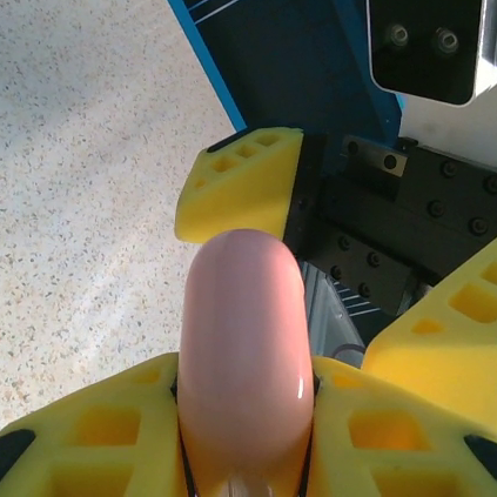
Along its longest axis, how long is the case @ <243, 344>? 0.036 m
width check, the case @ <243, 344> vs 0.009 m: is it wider yes
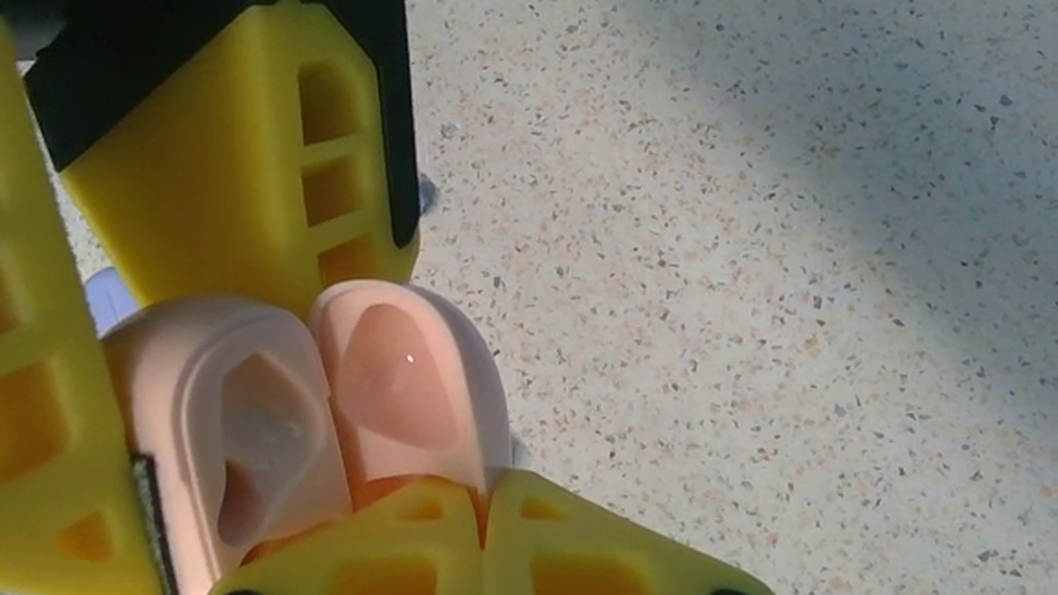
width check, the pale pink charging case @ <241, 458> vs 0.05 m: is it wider no
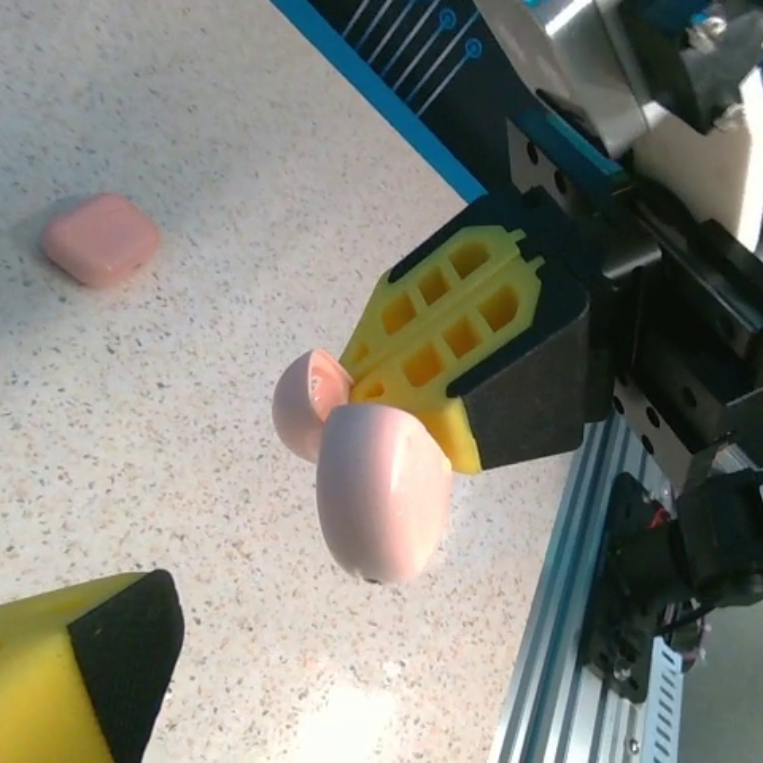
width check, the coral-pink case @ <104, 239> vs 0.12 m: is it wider no
